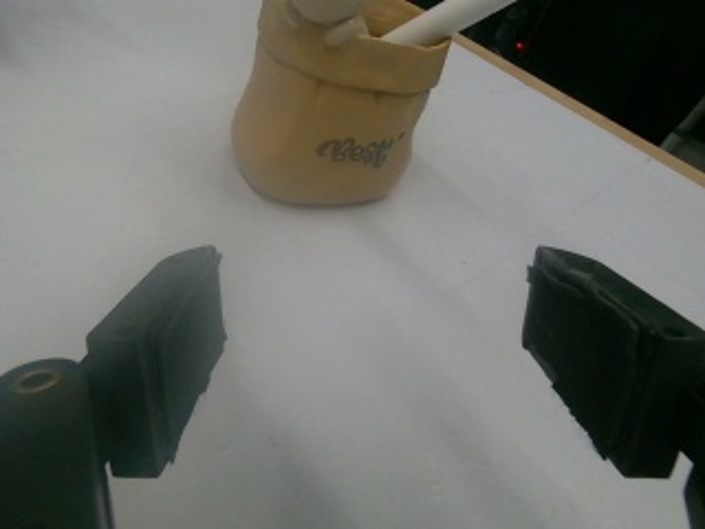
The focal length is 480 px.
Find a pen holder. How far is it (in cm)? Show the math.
Location: (335, 98)
Edges: (253, 78), (417, 120)
Span in pixels = √((417 - 253)² + (120 - 78)²) = 169 px
Real span ≈ 7.1 cm
Distance from the camera = focal length × real span / span in pixels = 480 × 7.1 / 169 = 20.2 cm
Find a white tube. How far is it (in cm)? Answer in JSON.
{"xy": [410, 34], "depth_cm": 19.0}
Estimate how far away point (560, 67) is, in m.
1.54
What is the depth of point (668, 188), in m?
0.34
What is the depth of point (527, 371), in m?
0.18
